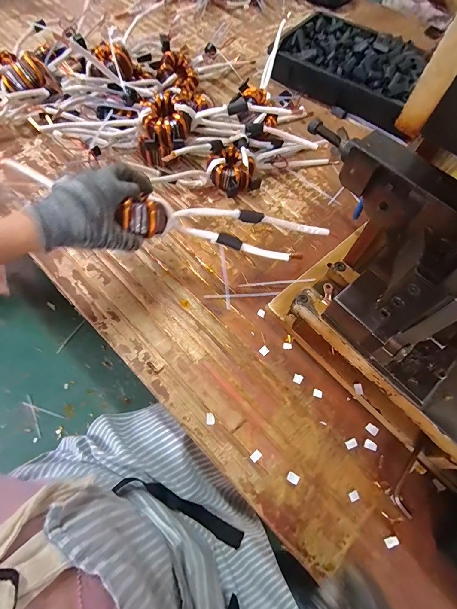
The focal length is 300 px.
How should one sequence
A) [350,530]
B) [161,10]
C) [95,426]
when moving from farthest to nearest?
[161,10], [95,426], [350,530]

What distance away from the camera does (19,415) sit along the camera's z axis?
963 millimetres

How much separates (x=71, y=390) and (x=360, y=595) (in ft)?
3.267

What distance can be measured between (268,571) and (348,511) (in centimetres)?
23.6

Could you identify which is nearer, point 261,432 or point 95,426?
point 261,432

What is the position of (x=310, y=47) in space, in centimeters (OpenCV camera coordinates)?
(17.2, -53.9, 63.6)

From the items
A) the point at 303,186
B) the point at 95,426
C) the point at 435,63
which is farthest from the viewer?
the point at 303,186

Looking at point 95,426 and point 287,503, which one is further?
point 95,426

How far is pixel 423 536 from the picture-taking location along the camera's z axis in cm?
32.5

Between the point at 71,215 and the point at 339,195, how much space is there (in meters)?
0.446

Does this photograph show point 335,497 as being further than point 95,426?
No

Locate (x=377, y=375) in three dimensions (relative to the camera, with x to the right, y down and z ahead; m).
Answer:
(0.162, 0.077, 0.328)

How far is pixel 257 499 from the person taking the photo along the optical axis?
13.26 inches

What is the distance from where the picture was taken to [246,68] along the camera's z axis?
0.684 metres

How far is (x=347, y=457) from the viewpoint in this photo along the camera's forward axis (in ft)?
1.183

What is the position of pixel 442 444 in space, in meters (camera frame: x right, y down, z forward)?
(0.218, 0.143, 0.309)

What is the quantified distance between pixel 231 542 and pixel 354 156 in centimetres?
54.5

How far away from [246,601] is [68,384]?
83.2cm

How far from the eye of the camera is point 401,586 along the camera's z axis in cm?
30.7

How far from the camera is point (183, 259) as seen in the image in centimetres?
47.2

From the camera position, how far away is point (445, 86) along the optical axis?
0.505 ft

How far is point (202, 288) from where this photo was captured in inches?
17.79

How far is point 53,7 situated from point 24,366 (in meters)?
1.010
